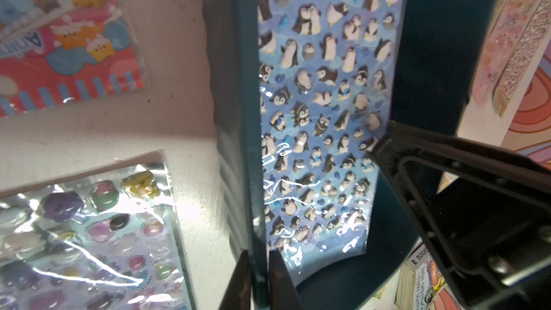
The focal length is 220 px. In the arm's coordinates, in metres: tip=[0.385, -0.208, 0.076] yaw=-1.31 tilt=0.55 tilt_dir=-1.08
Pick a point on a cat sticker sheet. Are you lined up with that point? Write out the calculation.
Cat sticker sheet: at (43, 49)
Where the gripper would land: (213, 195)
Offset right in the image: about -0.063 m
Offset up in the image: about 0.083 m
Image right, in the arm's axes = (cos(yaw), sin(yaw)) = (cos(-1.31), sin(-1.31)) = (0.258, -0.966)
Image up, in the arm's axes = (-sin(yaw), cos(yaw)) = (0.966, 0.258)
Move = offset right * image right + offset up * image up = -0.063 * (0.258, -0.966) + 0.083 * (0.966, 0.258) = (0.064, 0.082) m
Target = tip + move = (0.385, -0.208) + (0.064, 0.082) = (0.449, -0.126) m
Distance to move = sqrt(0.064^2 + 0.082^2) = 0.104 m
Lined up (within 0.02 m)? 0.104 >= 0.02, so no
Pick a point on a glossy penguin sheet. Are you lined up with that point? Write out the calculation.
Glossy penguin sheet: at (66, 263)
Where the gripper would land: (213, 195)
Offset right in the image: about -0.079 m
Offset up in the image: about -0.014 m
Image right, in the arm's axes = (cos(yaw), sin(yaw)) = (cos(-1.31), sin(-1.31)) = (0.258, -0.966)
Image up, in the arm's axes = (-sin(yaw), cos(yaw)) = (0.966, 0.258)
Move = offset right * image right + offset up * image up = -0.079 * (0.258, -0.966) + (-0.014) * (0.966, 0.258) = (-0.034, 0.073) m
Target = tip + move = (0.385, -0.208) + (-0.034, 0.073) = (0.351, -0.135) m
Distance to move = sqrt((-0.034)^2 + 0.073^2) = 0.081 m
Lined up (within 0.02 m)? 0.081 >= 0.02, so no
